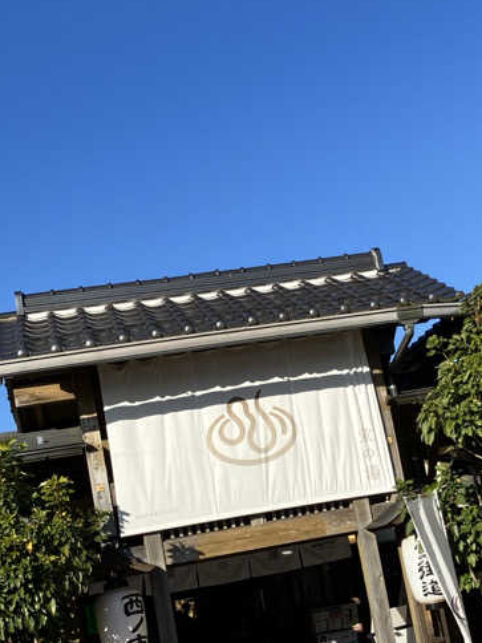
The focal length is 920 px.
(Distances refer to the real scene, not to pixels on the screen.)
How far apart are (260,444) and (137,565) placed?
1.60 meters

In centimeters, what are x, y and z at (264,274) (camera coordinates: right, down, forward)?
(31, -57, 1176)

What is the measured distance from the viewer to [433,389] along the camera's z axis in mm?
8204

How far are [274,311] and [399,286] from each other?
1.53 metres

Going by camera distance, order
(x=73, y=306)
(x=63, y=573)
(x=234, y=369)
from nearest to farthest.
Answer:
(x=63, y=573) < (x=234, y=369) < (x=73, y=306)

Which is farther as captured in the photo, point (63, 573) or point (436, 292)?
point (436, 292)

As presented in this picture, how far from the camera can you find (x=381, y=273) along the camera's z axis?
1040cm

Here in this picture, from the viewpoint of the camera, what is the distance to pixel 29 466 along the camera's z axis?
927 cm

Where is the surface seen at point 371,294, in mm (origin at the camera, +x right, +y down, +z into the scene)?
(1286, -257, 9157)

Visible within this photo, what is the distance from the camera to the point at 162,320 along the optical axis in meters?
9.09

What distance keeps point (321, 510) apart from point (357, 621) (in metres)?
3.21

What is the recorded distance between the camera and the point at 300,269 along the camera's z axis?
11.7 m

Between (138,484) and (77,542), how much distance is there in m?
1.08

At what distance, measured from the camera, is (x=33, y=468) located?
30.9ft

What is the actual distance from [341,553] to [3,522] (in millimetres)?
5758

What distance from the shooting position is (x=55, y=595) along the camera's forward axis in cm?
711

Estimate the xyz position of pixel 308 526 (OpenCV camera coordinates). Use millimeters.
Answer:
(616, 1873, 8273)

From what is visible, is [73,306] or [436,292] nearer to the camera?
[436,292]

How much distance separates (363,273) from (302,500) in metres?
3.37

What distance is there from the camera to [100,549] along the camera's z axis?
7.69 meters

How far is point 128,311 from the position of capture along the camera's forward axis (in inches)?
392

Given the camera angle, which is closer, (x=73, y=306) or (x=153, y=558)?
(x=153, y=558)

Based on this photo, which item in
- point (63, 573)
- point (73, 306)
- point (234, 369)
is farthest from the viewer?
point (73, 306)
